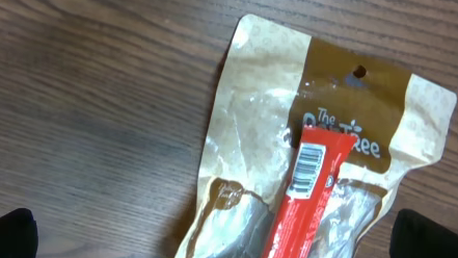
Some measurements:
To drag a selection box from the center of the red stick-shaped packet at <326, 145> to the center of the brown-and-white snack pouch at <296, 81> in top-origin pixel coordinates, would the y displacement be negative or positive?
Negative.
As seen from the camera, a string stretched from the brown-and-white snack pouch at <296, 81> to the gripper would run in which direction, right or left?
Left.
